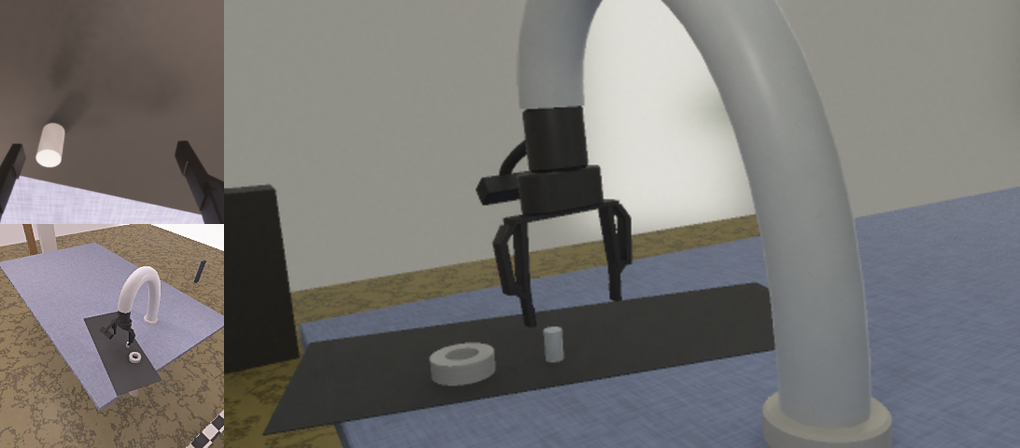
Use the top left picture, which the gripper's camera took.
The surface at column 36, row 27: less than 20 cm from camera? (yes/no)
yes
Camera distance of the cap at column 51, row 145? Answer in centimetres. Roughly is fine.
The depth is 16 cm.
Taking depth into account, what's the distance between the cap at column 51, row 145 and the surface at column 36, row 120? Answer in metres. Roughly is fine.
About 0.03 m.
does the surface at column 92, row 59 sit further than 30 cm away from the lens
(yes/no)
no
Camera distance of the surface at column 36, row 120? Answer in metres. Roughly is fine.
0.18 m or so.
